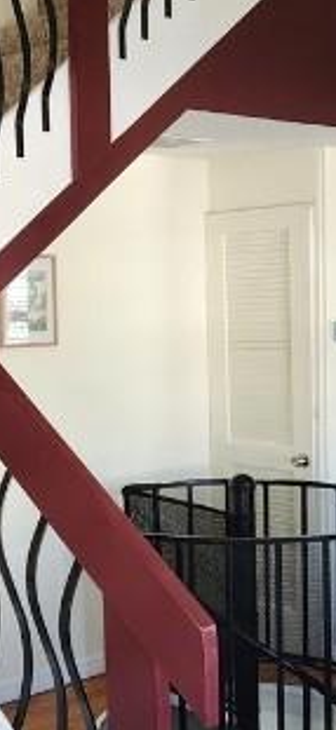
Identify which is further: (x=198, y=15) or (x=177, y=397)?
(x=177, y=397)

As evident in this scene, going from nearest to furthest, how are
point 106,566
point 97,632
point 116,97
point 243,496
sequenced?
point 106,566 → point 116,97 → point 243,496 → point 97,632

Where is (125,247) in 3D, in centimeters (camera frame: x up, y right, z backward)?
(53, -19, -544)

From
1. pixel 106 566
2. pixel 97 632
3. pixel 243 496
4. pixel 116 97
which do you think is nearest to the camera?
pixel 106 566

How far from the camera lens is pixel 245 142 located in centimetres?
499

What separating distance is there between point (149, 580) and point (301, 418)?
3.70 meters

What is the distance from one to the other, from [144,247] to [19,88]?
6.57 ft

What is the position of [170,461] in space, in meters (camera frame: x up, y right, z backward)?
(-0.46, 0.01, -5.71)

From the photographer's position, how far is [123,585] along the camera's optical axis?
190 cm

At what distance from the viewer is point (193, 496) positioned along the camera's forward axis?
18.7ft

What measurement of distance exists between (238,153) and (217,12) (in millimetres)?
1781

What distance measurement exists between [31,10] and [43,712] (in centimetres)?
287

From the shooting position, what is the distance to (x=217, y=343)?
19.1ft

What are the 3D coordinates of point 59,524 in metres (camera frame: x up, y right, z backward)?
(-0.27, -0.18, -1.98)

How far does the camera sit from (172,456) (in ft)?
18.8

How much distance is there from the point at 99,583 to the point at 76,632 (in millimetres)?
3456

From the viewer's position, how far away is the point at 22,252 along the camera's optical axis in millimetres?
3236

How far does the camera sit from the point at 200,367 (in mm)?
5840

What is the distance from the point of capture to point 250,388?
569 cm

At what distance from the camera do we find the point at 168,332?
565 cm

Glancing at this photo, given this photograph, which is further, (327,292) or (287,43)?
(327,292)

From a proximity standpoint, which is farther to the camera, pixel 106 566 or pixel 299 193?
pixel 299 193

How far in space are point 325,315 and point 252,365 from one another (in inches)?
18.2
